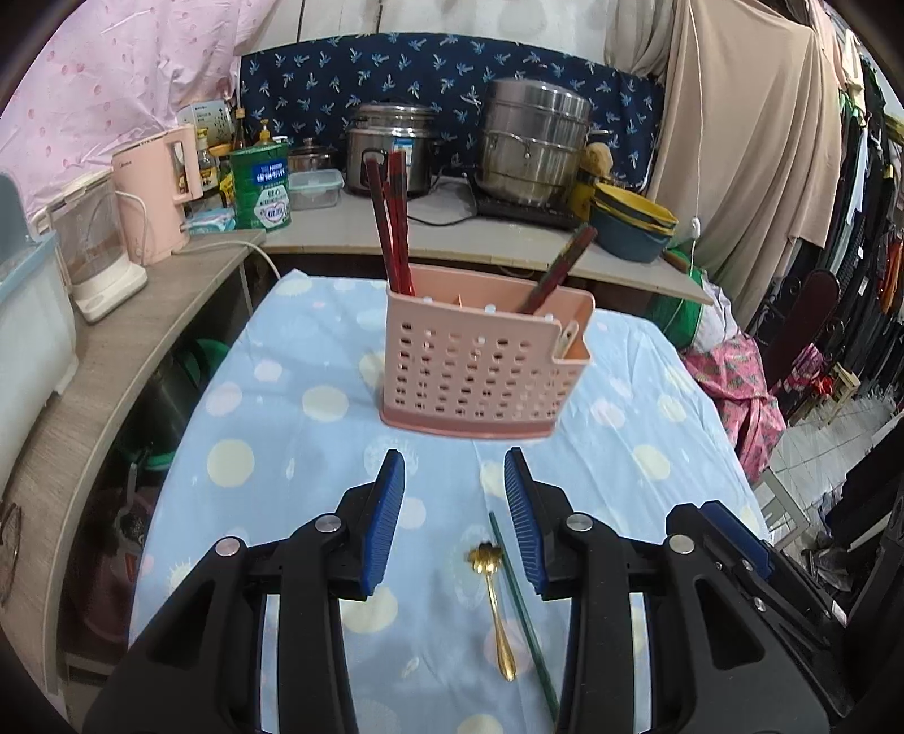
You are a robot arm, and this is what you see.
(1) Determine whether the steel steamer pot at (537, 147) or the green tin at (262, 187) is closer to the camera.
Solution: The green tin is closest.
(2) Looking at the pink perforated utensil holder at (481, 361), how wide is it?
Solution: Looks like 17.6 centimeters.
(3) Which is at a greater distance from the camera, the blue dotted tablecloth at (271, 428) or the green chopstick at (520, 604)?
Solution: The blue dotted tablecloth, it's more distant.
